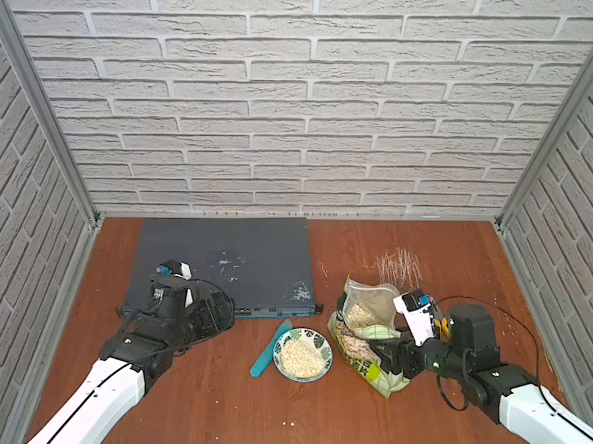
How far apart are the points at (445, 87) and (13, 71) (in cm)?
93.0
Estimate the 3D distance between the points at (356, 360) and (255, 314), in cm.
25.9
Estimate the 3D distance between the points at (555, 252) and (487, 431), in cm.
48.3
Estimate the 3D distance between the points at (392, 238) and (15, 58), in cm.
96.9
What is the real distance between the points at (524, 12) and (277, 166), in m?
0.615
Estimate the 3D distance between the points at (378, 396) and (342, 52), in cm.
72.3
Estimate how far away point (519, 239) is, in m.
1.216
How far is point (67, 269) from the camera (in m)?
1.159
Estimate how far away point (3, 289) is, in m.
0.877
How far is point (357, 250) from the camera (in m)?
1.159
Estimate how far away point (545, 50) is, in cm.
90.6
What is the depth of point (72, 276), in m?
1.153
